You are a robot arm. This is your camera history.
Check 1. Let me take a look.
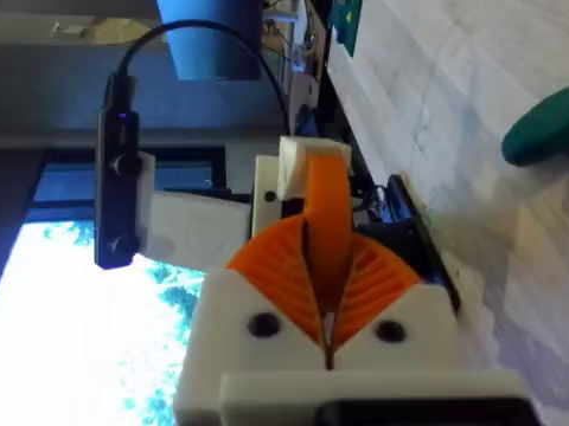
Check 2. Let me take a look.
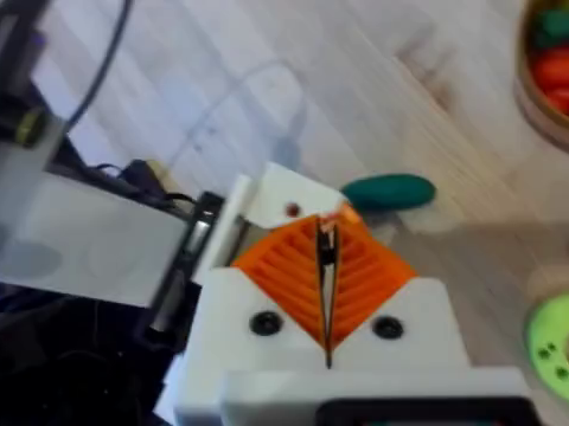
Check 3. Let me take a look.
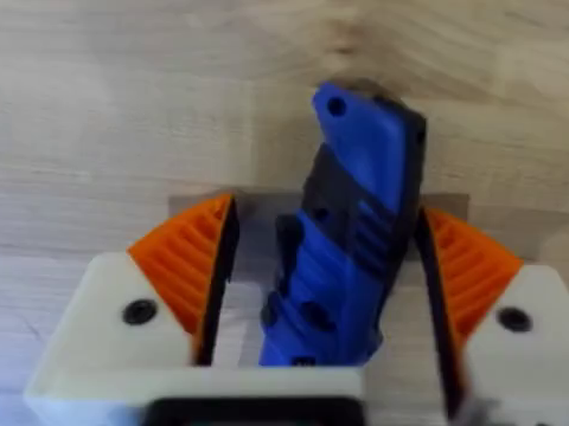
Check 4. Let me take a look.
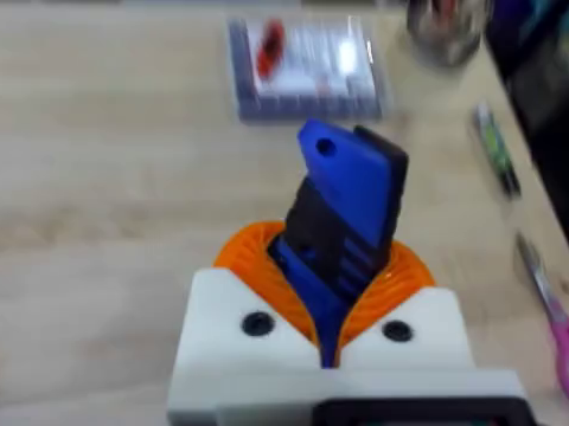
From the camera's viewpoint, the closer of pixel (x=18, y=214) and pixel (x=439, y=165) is pixel (x=18, y=214).
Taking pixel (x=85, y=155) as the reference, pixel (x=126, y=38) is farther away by 7 centimetres.
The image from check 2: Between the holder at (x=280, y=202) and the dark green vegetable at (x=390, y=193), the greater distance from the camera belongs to the dark green vegetable.
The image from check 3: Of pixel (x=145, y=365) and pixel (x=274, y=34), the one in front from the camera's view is pixel (x=145, y=365).
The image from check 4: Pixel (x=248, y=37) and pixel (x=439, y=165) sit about 30 centimetres from each other.
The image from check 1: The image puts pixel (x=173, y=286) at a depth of 314 centimetres.
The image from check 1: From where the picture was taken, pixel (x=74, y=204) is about 357 centimetres away.
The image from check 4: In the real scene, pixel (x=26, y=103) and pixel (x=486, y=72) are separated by 62 centimetres, point to point.
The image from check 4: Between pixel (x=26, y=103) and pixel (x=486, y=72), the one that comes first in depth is pixel (x=26, y=103).
